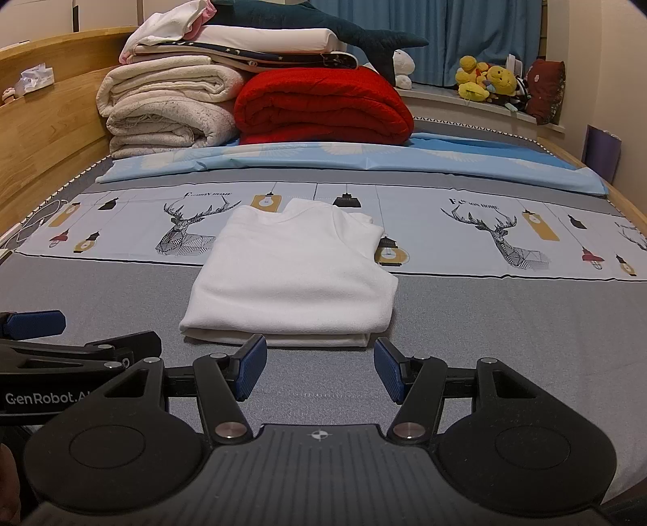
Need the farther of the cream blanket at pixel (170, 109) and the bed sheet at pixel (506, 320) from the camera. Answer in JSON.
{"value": "cream blanket"}

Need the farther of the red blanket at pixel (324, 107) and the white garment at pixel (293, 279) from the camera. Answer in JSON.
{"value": "red blanket"}

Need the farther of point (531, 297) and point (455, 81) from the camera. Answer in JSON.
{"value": "point (455, 81)"}

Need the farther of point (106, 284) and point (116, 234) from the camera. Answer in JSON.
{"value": "point (116, 234)"}

